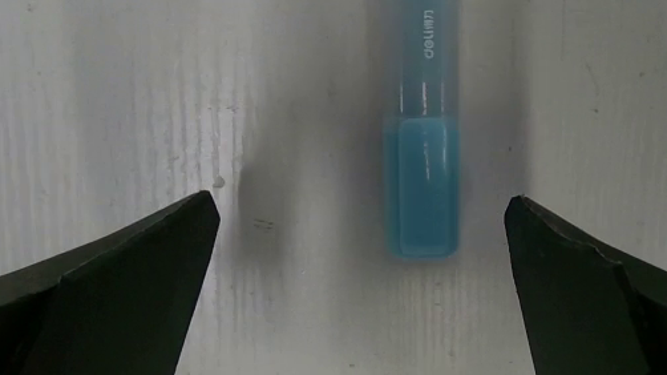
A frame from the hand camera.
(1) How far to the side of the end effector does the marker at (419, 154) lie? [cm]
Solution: right: 1.7 cm
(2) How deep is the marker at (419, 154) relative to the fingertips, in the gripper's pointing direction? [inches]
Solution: 0.5 in
